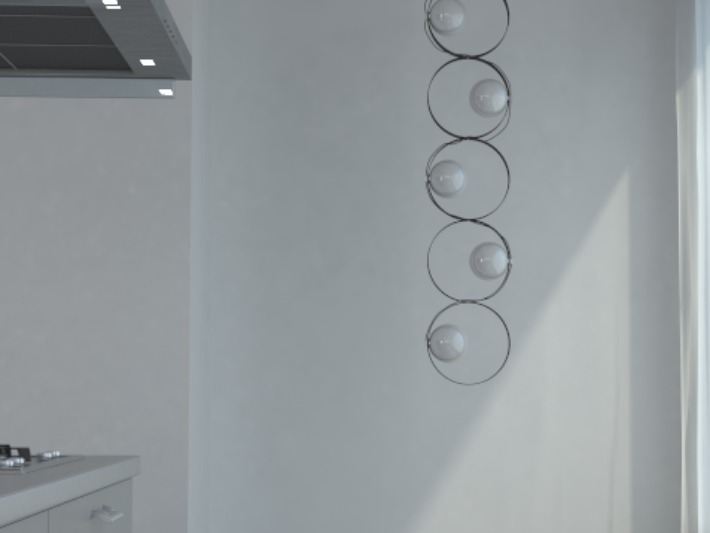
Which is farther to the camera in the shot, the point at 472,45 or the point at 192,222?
the point at 472,45

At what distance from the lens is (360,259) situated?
6098 mm

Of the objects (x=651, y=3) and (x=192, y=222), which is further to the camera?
(x=651, y=3)

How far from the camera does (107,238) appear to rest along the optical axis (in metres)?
5.24

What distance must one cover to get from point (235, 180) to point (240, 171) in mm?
47

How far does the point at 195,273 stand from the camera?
5.41 metres

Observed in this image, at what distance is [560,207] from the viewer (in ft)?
20.1

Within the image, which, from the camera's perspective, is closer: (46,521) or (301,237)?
(46,521)

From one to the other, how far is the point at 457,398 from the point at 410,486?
0.46 metres

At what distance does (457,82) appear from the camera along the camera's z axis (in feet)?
20.3

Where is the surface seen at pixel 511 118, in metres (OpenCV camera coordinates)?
(0.73, -0.69, 6.16)

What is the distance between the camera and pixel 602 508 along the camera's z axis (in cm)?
599

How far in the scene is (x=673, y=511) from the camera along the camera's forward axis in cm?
599

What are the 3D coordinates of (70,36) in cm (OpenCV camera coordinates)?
(-75, -61, 357)

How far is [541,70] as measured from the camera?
6184 mm

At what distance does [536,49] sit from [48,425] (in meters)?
2.81

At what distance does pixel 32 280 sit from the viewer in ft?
17.1

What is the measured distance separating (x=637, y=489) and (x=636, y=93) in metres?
1.85

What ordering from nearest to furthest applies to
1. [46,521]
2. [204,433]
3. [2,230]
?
[46,521] → [2,230] → [204,433]

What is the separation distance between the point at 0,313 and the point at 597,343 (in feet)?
8.70

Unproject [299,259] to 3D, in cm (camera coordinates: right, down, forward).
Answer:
(-25, -3, 610)

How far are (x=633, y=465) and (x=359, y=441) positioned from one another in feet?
4.17

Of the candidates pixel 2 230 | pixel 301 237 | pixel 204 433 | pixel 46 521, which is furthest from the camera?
pixel 301 237
